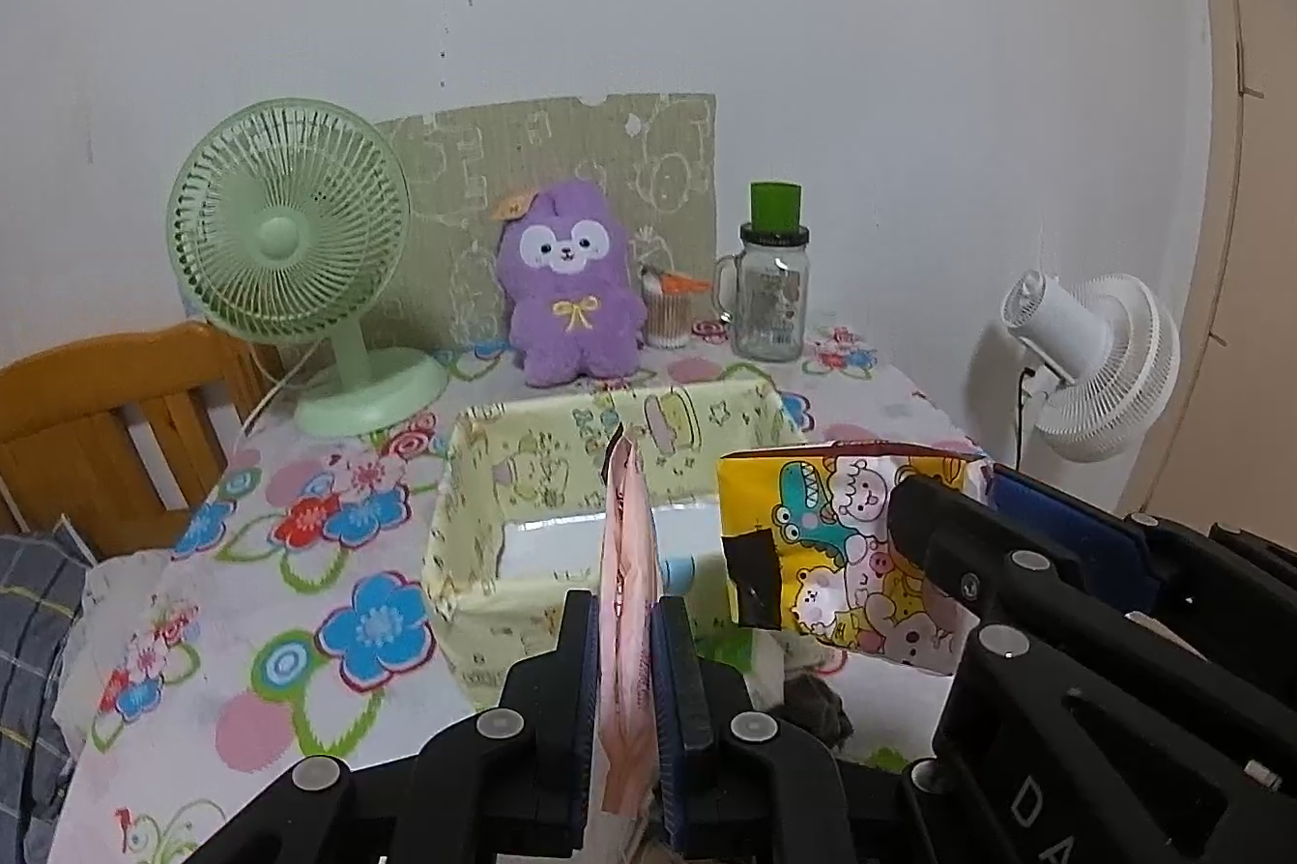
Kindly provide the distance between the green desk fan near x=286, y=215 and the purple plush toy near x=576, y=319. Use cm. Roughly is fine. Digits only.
29
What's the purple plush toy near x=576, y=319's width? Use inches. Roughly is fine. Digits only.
5
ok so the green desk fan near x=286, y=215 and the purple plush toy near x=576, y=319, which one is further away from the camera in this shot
purple plush toy
